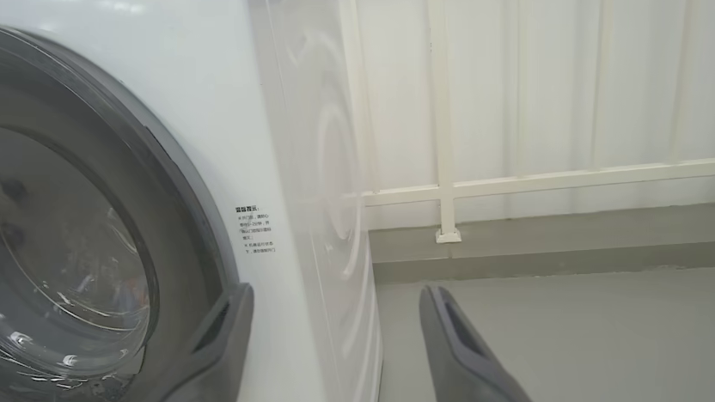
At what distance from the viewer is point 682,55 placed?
1140 mm

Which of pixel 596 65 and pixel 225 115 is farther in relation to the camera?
pixel 596 65

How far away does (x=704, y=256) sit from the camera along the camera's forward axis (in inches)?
43.63

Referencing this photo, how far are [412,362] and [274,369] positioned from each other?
548mm

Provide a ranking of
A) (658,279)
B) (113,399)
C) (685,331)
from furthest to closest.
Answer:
(658,279), (685,331), (113,399)

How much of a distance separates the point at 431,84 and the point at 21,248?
42.28 inches

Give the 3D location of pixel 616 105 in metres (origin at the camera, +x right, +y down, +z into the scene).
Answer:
(0.692, -0.252, 1.213)

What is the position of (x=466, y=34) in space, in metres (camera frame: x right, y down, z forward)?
(0.291, -0.443, 1.232)

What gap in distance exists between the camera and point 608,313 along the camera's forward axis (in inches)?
38.98

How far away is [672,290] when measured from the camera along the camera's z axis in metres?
1.038

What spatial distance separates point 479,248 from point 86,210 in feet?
3.442

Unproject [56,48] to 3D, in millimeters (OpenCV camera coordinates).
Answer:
(-251, -128, 348)

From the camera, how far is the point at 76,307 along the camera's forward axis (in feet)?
1.614

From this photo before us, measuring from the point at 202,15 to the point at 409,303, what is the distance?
0.943 meters

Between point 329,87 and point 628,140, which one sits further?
point 628,140

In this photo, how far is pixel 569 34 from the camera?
1191 mm

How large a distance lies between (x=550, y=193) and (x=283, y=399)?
3.860ft

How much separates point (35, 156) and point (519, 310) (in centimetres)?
103.0

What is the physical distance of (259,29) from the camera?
0.345 metres

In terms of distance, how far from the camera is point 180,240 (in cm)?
35.3

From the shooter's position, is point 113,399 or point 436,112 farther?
point 436,112

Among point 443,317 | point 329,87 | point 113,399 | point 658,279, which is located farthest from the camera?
point 658,279

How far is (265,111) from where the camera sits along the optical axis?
0.350 metres
